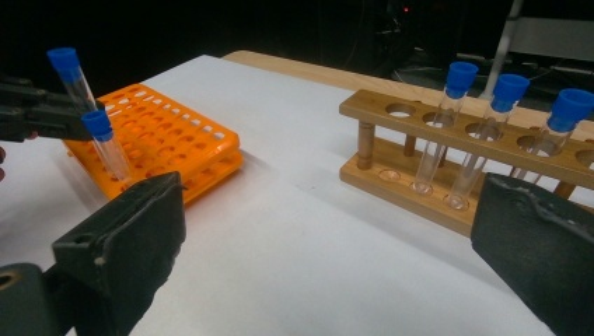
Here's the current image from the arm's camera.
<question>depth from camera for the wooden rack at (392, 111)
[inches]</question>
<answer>9.8in</answer>
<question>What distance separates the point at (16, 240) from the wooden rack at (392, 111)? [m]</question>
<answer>0.370m</answer>
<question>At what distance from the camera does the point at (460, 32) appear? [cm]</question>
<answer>146.1cm</answer>
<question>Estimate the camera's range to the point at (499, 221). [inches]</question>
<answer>3.0in</answer>
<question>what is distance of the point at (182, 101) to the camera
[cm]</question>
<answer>48.8cm</answer>
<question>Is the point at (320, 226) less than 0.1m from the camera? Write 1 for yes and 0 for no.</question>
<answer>0</answer>
